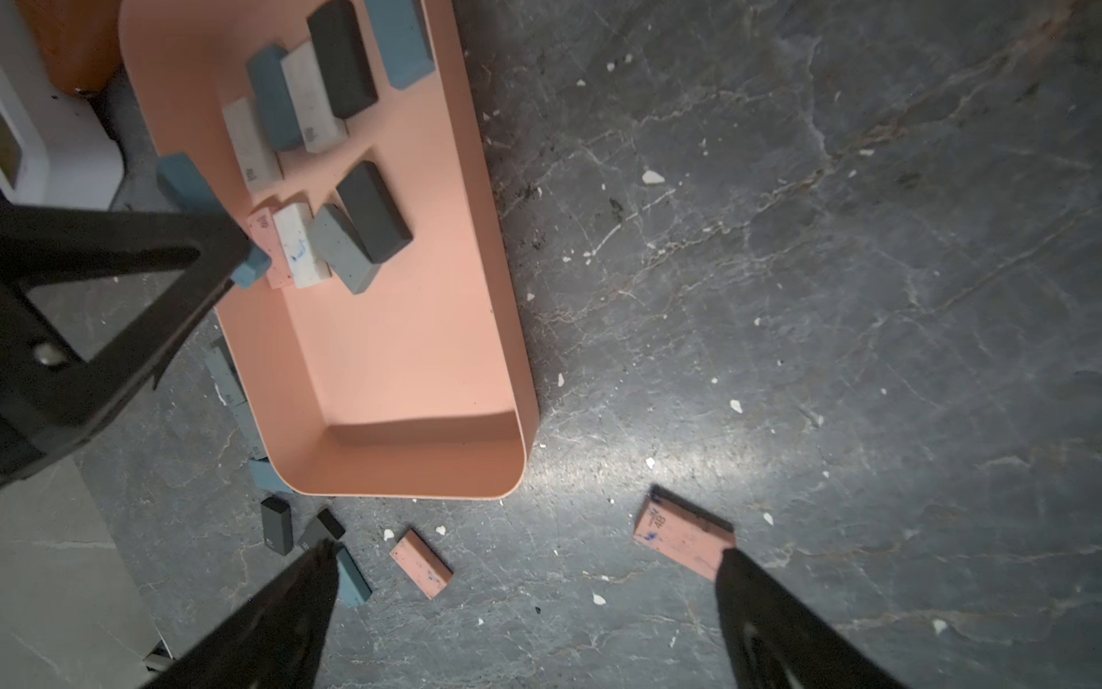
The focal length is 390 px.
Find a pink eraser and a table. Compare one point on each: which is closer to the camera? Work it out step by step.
Pink eraser: at (683, 537), depth ≈ 20.5 cm
Table: at (835, 298), depth ≈ 16.0 cm
Compare the depths: 16.0 < 20.5
Closer to the camera: table
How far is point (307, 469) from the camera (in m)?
0.265
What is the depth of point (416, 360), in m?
0.243
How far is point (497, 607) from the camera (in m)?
0.277
